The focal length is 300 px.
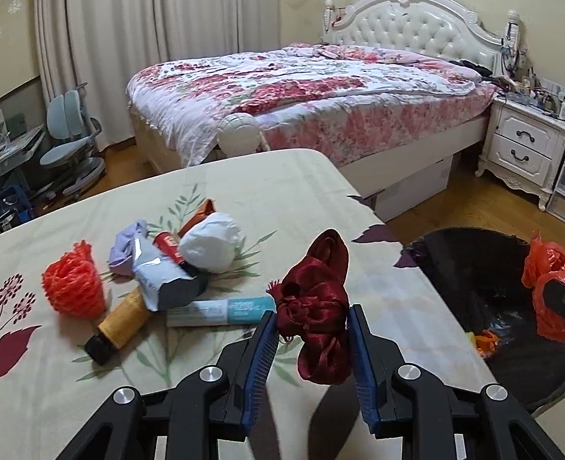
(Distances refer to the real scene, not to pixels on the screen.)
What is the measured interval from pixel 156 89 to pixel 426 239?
1300 millimetres

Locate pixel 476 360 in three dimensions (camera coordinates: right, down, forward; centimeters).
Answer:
(13.5, 9.1, 16.0)

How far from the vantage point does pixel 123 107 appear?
2.305 metres

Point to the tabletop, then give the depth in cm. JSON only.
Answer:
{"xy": [260, 191], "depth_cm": 33.9}

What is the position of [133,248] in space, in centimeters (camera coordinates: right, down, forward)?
(-11.8, 1.3, 21.2)

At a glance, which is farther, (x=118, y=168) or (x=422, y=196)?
(x=118, y=168)

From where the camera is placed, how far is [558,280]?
11.4 cm

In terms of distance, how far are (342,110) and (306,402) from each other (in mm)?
754

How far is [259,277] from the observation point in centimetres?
23.2

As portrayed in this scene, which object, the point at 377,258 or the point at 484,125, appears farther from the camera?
the point at 484,125

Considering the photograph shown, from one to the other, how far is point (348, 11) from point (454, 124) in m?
1.877

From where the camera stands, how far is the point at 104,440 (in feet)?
0.163

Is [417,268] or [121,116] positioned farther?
[121,116]

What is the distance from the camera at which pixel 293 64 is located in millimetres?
1261

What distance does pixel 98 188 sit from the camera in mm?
1912

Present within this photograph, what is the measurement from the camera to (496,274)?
0.359 meters

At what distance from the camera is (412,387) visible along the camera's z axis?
6.4 cm

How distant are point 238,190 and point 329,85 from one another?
64.6 centimetres
